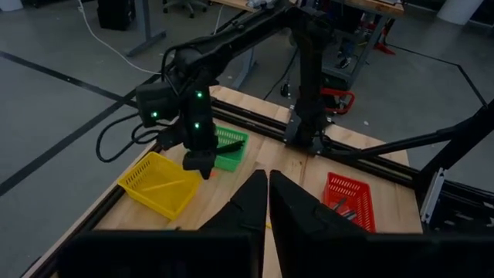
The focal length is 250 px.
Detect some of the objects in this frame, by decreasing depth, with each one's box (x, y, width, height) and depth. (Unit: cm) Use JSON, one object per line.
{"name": "red plastic basket", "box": [323, 172, 53, 60], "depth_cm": 66.8}
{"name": "yellow plastic basket", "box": [118, 152, 84, 68], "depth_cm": 60.0}

